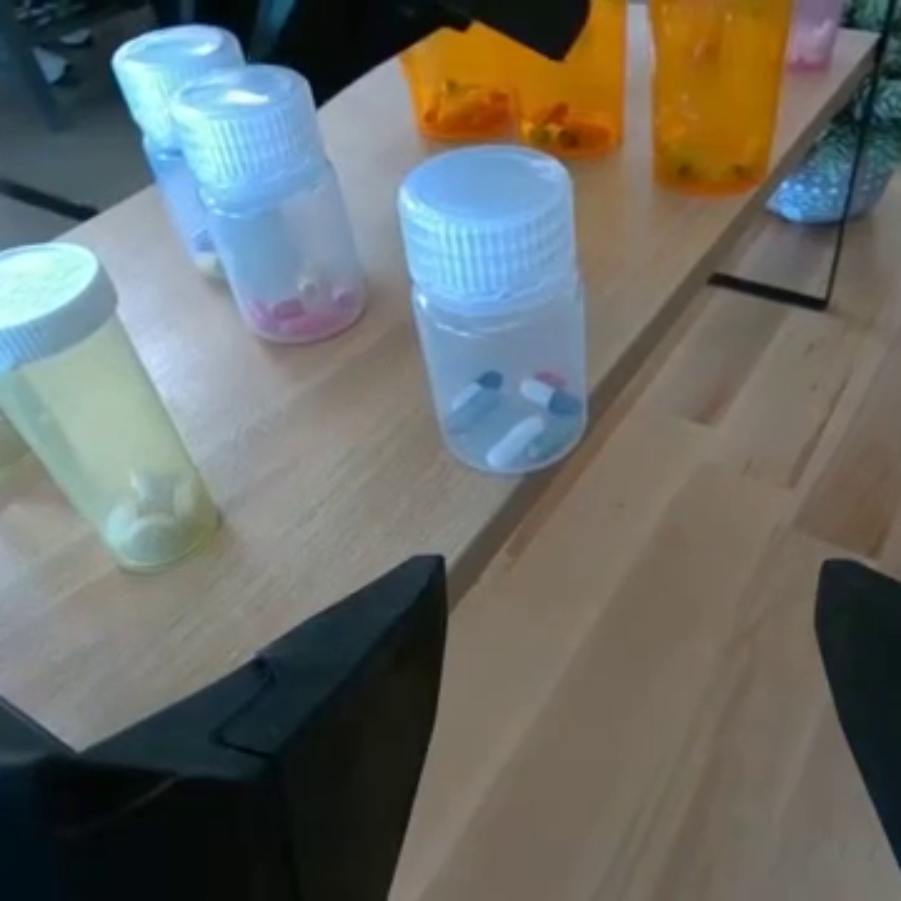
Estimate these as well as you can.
Does the yellow-green medicine bottle located at [21, 314] lie closer than 1.7 inches to the tips of the claw?
Options: Yes | No
Answer: No
